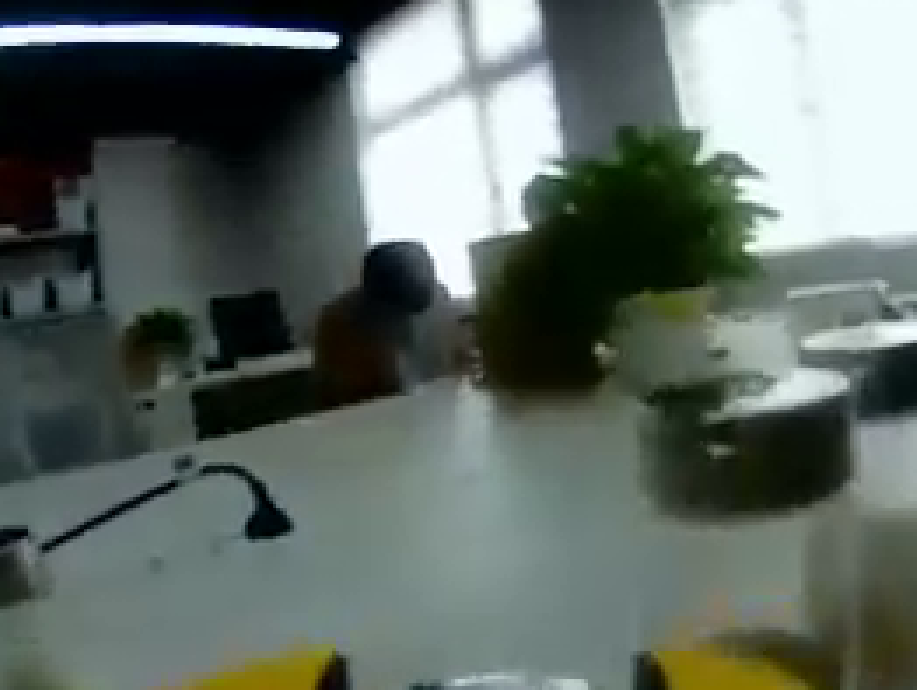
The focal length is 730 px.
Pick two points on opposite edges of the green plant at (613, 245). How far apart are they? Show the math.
Real span ≈ 47.6 cm
Edges: (480, 335), (739, 162)
Span in the image = √((739 - 480)² + (335 - 162)²) = 311 px
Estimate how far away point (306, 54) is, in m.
4.839
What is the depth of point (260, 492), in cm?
51.8
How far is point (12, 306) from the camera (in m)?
4.147
